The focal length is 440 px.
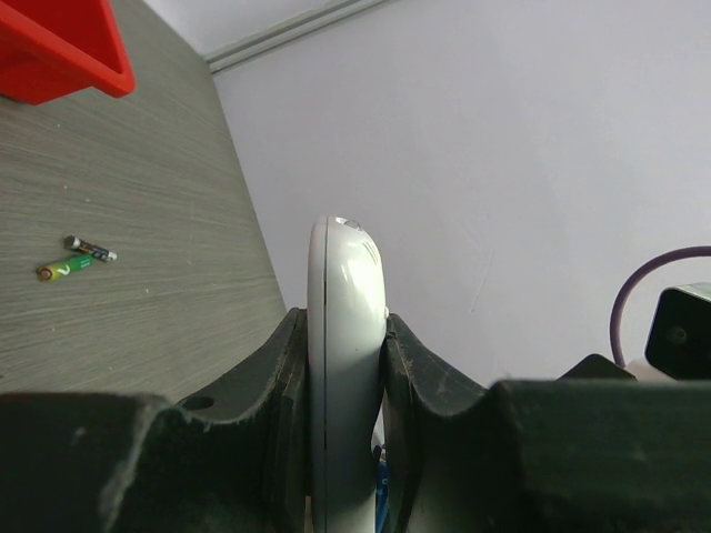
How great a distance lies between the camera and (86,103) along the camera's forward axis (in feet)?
1.30

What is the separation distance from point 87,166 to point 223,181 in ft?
1.01

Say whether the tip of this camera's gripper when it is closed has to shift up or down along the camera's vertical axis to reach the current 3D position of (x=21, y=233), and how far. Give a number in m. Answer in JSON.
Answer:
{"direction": "up", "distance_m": 0.041}

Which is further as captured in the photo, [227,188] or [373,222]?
[373,222]

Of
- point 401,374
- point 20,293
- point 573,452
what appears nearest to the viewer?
point 573,452

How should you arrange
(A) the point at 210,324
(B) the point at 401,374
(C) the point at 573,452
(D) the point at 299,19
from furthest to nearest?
(D) the point at 299,19 → (A) the point at 210,324 → (B) the point at 401,374 → (C) the point at 573,452

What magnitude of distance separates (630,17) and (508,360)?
61.6 centimetres

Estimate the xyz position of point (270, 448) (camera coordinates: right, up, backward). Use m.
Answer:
(-0.014, -0.028, -0.068)

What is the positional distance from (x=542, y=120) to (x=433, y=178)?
20.8 centimetres

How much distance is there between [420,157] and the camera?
0.77 meters

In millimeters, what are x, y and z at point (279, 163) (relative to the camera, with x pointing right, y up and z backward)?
(-142, 194, -803)

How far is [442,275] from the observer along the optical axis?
2.494 feet

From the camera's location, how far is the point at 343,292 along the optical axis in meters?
0.10

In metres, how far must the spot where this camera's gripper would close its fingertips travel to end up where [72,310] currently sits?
0.25

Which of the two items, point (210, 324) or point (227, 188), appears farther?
point (227, 188)

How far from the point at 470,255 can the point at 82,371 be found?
1.990 feet

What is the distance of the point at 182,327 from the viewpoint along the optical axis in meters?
0.43

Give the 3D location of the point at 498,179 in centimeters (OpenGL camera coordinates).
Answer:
(24.5, 15.5, -75.1)

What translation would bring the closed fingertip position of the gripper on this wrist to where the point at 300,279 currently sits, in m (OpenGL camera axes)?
(-0.098, -0.001, -0.642)

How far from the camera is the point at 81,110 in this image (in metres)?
0.39

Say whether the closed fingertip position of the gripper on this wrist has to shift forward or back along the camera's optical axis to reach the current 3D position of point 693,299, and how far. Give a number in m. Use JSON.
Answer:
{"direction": "forward", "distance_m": 0.037}

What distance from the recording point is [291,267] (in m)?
0.79

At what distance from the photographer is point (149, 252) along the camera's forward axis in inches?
16.41

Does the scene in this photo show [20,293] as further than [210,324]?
No

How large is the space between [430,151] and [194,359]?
0.53 m

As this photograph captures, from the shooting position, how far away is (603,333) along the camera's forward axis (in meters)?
0.72

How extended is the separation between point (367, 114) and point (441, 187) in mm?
188
